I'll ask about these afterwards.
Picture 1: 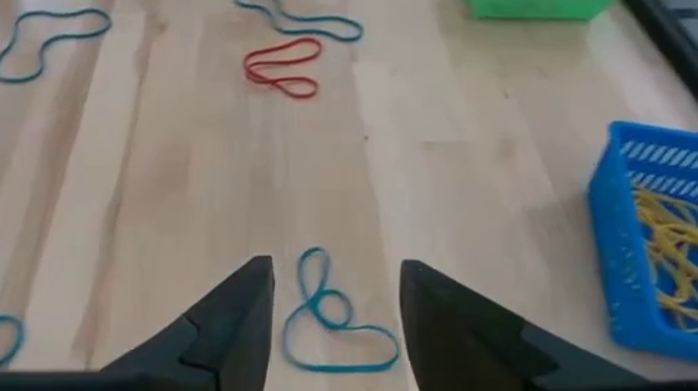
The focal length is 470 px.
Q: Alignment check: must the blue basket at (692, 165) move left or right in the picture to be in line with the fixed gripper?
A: left
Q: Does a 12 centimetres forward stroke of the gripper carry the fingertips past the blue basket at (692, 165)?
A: no
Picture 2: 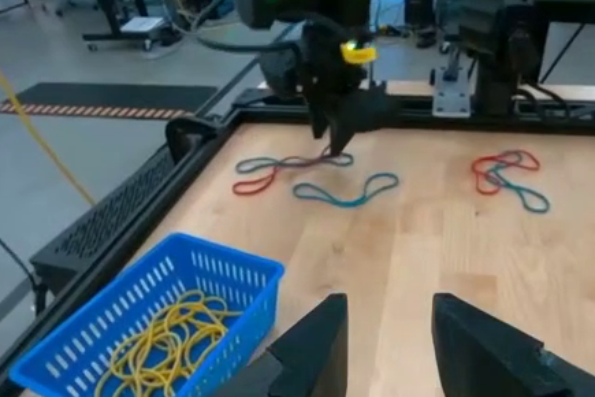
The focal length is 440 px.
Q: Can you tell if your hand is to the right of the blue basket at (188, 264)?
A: yes
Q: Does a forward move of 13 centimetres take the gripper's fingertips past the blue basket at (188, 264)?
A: no
